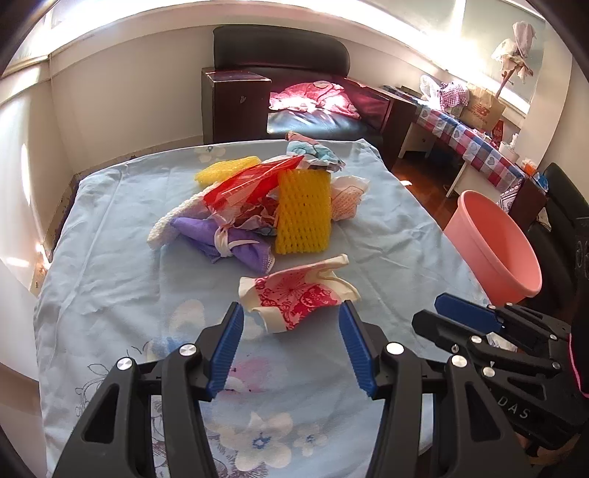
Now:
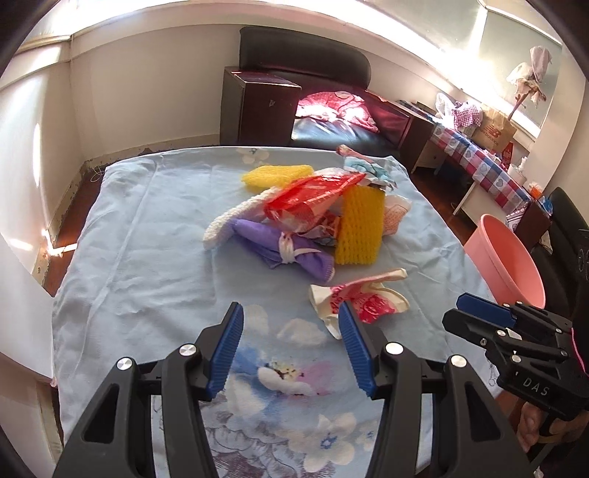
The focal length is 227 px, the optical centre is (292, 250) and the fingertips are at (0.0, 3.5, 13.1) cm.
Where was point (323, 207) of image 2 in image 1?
[242, 195]
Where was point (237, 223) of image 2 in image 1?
[176, 221]
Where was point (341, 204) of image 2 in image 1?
[278, 191]
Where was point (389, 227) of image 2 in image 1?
[343, 211]
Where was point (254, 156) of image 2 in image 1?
[211, 153]
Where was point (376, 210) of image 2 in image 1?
[318, 193]
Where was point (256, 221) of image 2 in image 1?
[199, 218]
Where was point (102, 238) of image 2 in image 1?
[72, 247]
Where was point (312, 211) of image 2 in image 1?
[228, 201]
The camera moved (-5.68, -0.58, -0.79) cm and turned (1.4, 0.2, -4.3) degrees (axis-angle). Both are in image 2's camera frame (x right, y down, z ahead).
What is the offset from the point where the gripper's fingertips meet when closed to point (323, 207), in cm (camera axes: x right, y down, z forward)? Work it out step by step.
In image 1: (242, 195)
Lens distortion: small
Corrected for the turn = (242, 195) rotated by (-1.4, -0.2, 4.3) degrees = (245, 197)
Parallax in x = 245 − 323 = -78 px
Pixels from centre = 245 − 292 = -47 px
Depth = (focal length × move right − pixels from centre × move ahead) / parallax = (227 × (-5.68) − (-47) × (-0.79)) / (-78) = (-1289.36 − 37.13) / (-78) = -1326.49 / (-78) = 17.0 cm
Right of the camera = (x − centre x) × depth / focal length = (323 − 292) × 17.0 / 227 = 2.3 cm
Down from the camera = (y − centre y) × depth / focal length = (207 − 250) × 17.0 / 227 = -3.2 cm
From the fingertips = (right, down, depth) − fingertips = (2.3, -3.2, 17.0) − (0.0, 3.5, 13.1) = (2.3, -6.7, 3.9) cm
Would closing now pinch that exact spot? no
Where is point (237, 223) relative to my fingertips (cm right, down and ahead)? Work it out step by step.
In image 1: (176, 221)
Lens distortion: too large to triangulate
Depth ≈ 19.5 cm
Right of the camera = (x − centre x) × depth / focal length = (237 − 292) × 19.5 / 227 = -4.7 cm
Down from the camera = (y − centre y) × depth / focal length = (223 − 250) × 19.5 / 227 = -2.3 cm
From the fingertips = (right, down, depth) − fingertips = (-4.7, -2.3, 19.5) − (0.0, 3.5, 13.1) = (-4.7, -5.8, 6.4) cm
Would closing now pinch that exact spot? no
